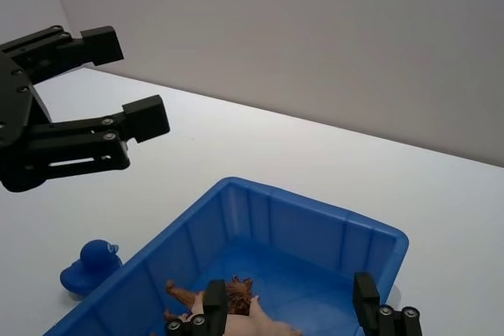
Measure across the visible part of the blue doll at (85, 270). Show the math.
Actual span ~ 5.5 cm
Edges: (66, 288), (114, 245)
Span in the image = sqrt((114 - 66)**2 + (288 - 245)**2) = 64 px
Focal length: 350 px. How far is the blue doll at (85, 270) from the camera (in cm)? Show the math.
Distance from the camera = focal length * actual span / span in the image = 350 * 5.5 / 64 = 30.1 cm
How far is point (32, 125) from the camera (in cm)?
15.8
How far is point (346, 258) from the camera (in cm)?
30.7
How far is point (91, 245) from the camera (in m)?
0.306
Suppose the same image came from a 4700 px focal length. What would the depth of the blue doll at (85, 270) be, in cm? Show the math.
Distance from the camera = focal length * actual span / span in the image = 4700 * 5.5 / 64 = 403.9 cm
